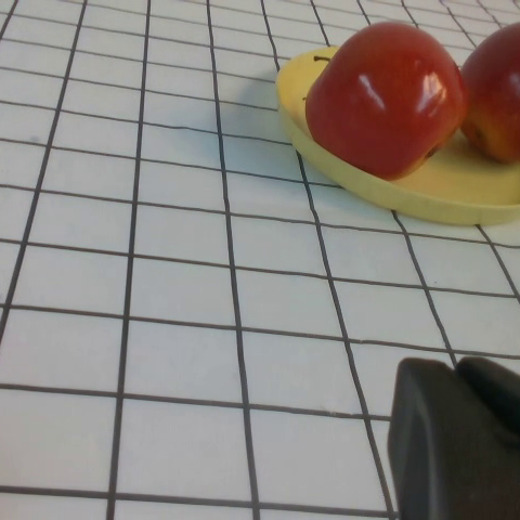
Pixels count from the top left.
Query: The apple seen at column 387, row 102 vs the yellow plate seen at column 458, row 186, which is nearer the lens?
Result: The apple.
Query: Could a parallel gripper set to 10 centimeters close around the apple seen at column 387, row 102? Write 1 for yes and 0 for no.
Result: 1
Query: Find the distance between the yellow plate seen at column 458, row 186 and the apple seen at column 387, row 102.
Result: Somewhere around 91 millimeters.
